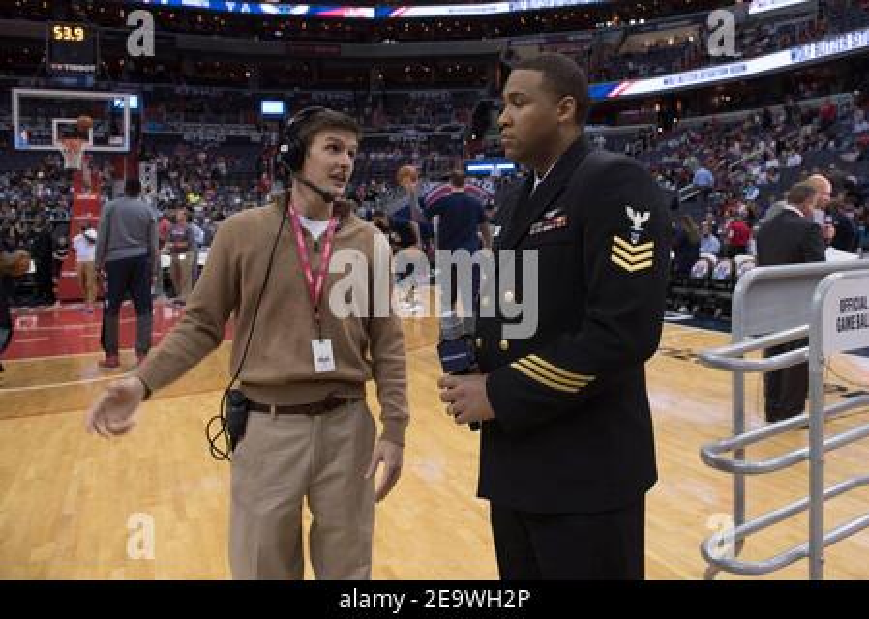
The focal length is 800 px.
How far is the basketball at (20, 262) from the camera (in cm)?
597.7
